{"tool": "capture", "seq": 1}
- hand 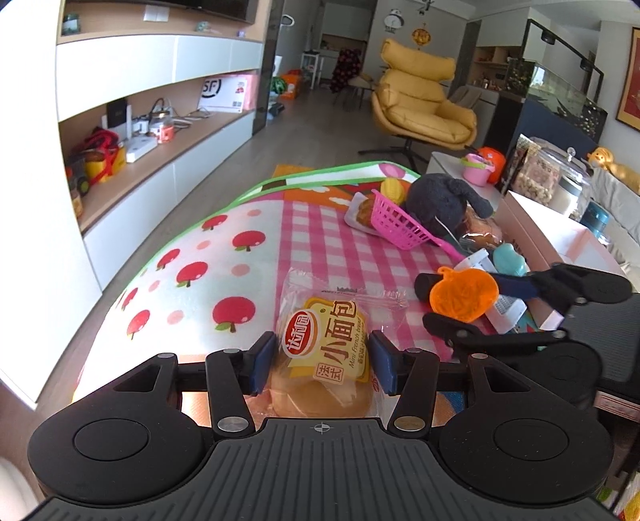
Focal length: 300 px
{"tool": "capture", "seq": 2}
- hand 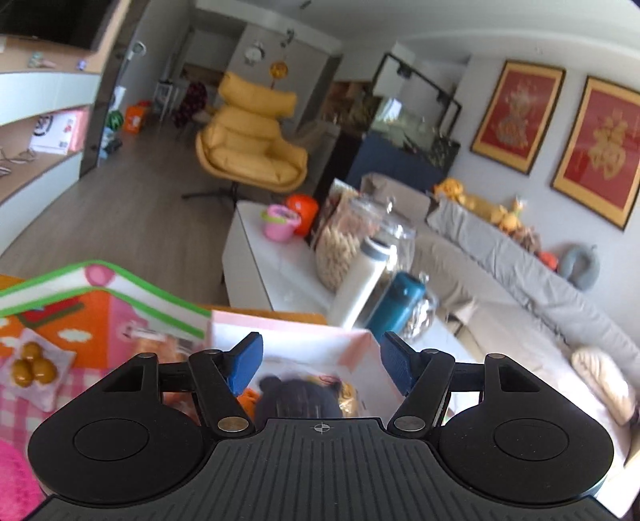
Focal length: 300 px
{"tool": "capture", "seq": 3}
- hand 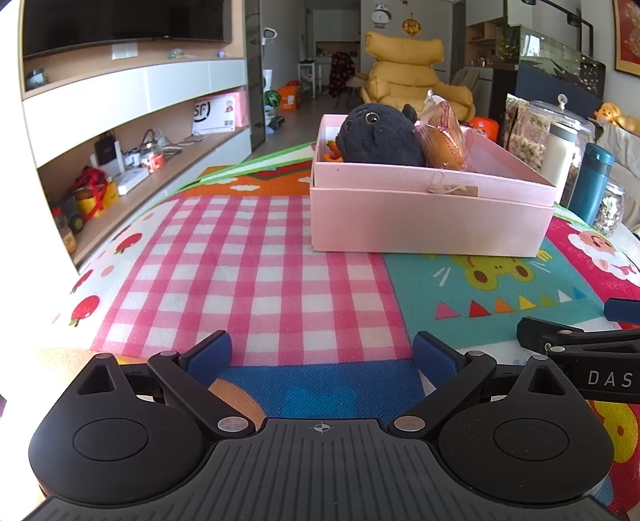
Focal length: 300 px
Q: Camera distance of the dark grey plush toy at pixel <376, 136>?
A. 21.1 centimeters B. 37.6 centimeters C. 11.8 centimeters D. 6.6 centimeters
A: A
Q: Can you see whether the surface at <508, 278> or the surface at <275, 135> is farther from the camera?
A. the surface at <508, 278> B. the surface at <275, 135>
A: B
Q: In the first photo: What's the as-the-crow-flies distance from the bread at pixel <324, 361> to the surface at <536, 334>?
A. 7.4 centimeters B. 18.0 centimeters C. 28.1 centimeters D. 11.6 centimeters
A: D
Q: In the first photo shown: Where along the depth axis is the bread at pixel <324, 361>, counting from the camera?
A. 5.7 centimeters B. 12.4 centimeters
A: B
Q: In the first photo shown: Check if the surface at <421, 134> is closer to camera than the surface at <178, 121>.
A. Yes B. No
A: B
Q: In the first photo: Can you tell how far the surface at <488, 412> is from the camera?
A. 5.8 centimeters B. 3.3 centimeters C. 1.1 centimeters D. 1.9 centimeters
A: A
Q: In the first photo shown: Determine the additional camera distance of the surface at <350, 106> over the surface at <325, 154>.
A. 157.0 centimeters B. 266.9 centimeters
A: A
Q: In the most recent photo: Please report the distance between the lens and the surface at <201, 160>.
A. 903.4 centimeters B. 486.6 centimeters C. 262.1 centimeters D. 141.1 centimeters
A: D
